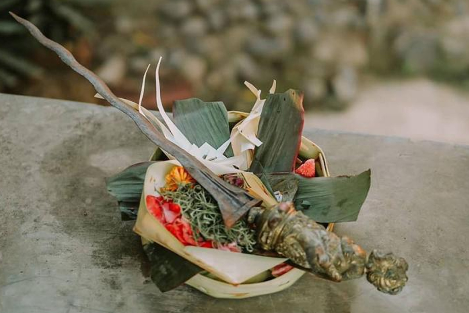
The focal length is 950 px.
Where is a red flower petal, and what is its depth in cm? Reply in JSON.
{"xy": [155, 207], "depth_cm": 73.9}
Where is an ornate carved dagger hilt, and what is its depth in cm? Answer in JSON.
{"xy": [323, 249], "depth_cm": 70.3}
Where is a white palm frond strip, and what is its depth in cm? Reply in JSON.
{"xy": [249, 128], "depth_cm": 82.2}
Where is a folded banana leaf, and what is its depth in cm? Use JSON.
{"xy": [326, 195], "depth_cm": 77.2}
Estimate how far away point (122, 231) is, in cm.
82.6
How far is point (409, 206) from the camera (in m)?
0.866
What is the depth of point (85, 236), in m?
0.819
